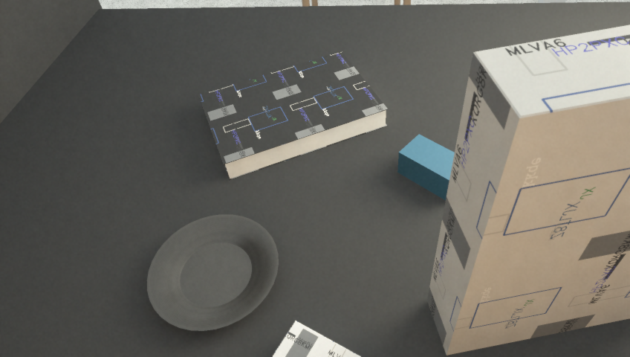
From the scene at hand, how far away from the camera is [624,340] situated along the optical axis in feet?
1.44

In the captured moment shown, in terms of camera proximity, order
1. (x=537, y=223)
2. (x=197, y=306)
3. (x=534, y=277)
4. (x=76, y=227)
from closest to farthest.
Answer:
1. (x=537, y=223)
2. (x=534, y=277)
3. (x=197, y=306)
4. (x=76, y=227)

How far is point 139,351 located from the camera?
1.558 ft

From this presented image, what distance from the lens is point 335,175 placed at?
610 mm

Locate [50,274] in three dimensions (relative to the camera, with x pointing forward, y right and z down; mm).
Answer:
(548, -310, 112)

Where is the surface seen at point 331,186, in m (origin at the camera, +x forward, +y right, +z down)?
(0.598, 0.021, 0.010)

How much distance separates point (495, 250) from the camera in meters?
0.31

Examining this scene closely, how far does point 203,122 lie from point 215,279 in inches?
10.93

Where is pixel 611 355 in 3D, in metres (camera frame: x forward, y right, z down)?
(0.431, 0.274, 0.163)

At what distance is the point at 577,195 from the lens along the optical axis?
28.0 centimetres

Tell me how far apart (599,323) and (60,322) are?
55.1 centimetres

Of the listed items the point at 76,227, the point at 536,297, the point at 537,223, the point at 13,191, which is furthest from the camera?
the point at 13,191

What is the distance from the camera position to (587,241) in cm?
32.4

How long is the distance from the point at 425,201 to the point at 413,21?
413 mm

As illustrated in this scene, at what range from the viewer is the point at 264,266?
0.51m

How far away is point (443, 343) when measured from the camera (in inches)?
17.53

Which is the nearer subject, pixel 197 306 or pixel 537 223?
pixel 537 223

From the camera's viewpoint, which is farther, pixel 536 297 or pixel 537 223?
pixel 536 297

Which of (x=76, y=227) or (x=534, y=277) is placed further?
(x=76, y=227)

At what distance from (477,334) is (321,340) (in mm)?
141

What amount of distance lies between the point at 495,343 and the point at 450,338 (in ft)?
0.18

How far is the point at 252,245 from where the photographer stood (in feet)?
1.76

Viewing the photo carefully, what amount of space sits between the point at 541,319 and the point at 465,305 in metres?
0.10
